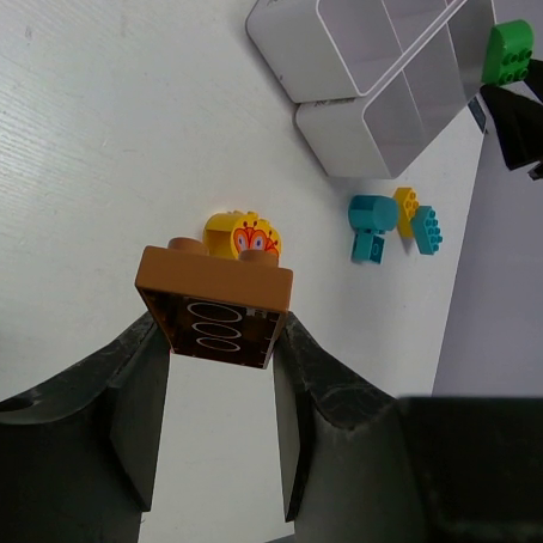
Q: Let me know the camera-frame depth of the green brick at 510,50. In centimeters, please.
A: Roughly 39.2 centimeters
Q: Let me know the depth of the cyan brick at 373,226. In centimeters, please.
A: Roughly 52.2 centimeters
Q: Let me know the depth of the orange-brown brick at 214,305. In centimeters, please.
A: Roughly 10.0 centimeters
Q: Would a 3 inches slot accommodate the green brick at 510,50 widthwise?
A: Yes
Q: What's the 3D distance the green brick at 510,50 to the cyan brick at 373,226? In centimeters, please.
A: Roughly 20.5 centimeters
